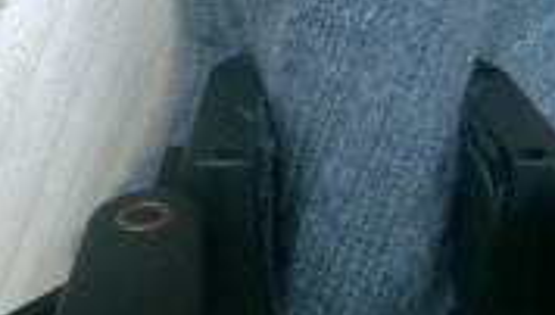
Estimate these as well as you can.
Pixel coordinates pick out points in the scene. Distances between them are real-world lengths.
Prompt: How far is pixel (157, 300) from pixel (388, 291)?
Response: around 3 centimeters

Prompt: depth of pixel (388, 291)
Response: around 9 centimeters

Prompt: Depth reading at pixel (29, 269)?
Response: around 15 centimeters

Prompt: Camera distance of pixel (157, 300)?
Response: around 6 centimeters

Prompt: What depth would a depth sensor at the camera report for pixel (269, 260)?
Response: around 9 centimeters

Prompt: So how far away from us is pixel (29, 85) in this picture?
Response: around 15 centimeters

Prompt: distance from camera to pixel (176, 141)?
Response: around 15 centimeters

